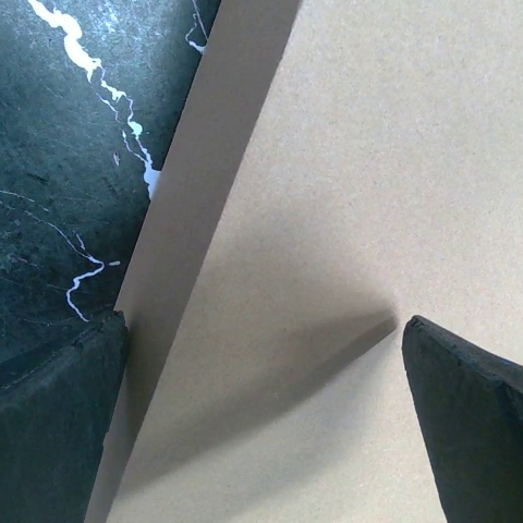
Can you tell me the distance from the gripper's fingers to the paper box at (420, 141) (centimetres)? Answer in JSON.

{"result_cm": 7.1}

